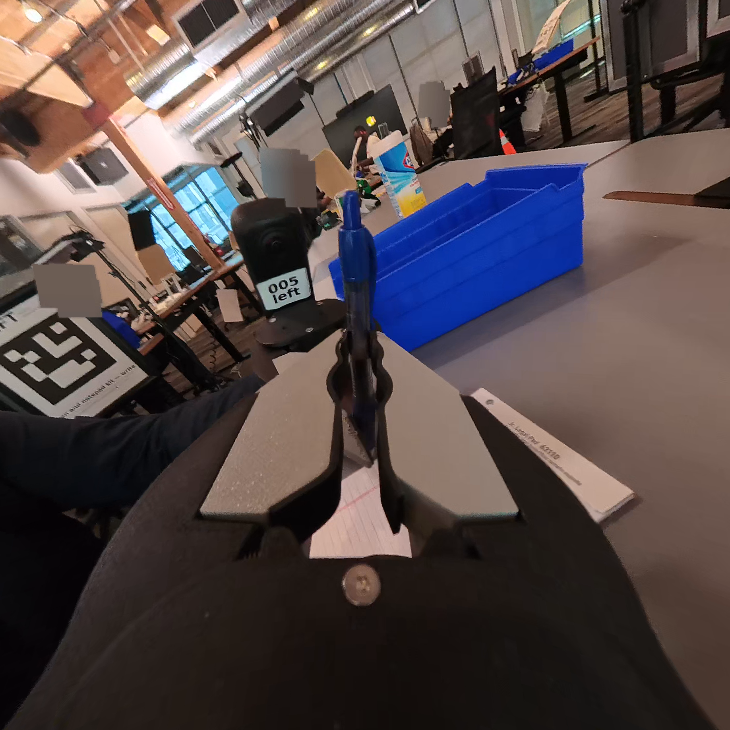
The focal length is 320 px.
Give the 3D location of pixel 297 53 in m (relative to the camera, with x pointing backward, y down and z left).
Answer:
(-4.658, -4.564, 0.991)

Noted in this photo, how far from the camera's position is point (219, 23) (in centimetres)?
318.8

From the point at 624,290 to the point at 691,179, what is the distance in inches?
9.21

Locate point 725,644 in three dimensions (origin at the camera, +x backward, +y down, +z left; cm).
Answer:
(-12.4, 10.6, -13.7)

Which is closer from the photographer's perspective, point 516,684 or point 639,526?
point 516,684

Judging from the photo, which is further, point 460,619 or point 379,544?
point 379,544

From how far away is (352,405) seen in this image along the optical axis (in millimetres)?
149

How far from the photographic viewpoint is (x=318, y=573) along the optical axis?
51 millimetres

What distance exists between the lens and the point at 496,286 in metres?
0.358

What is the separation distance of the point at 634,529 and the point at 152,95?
5.264 meters

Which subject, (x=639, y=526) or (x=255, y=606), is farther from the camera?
(x=639, y=526)

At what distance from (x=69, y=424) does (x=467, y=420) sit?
1.595 feet

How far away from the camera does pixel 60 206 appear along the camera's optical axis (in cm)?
411.5

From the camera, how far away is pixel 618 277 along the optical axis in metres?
0.315

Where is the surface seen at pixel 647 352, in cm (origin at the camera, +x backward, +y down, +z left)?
(-23.6, -0.9, -20.6)

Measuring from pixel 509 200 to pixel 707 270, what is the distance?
248 millimetres

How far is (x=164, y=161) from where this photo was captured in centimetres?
480.5

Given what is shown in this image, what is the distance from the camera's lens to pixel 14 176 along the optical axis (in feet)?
12.276

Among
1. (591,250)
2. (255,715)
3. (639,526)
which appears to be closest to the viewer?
(255,715)

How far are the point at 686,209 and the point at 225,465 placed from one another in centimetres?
50.4

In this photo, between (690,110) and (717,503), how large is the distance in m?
3.788

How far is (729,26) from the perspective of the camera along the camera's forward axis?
0.545 metres

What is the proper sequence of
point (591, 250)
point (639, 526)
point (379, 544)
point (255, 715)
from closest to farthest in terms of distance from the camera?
point (255, 715) → point (639, 526) → point (379, 544) → point (591, 250)
